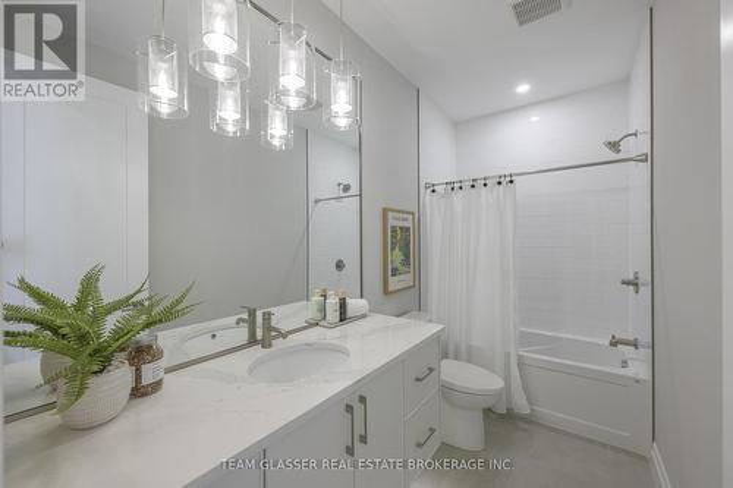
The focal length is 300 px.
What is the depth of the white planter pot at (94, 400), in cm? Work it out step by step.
Endpoints: (58, 412), (132, 382)
True size ≈ 19.1 cm
Size in the image = √((132 − 58)² + (412 − 382)²) = 80 px
Depth = focal length × true size / size in the image = 300 × 19.1 / 80 = 71.6 cm
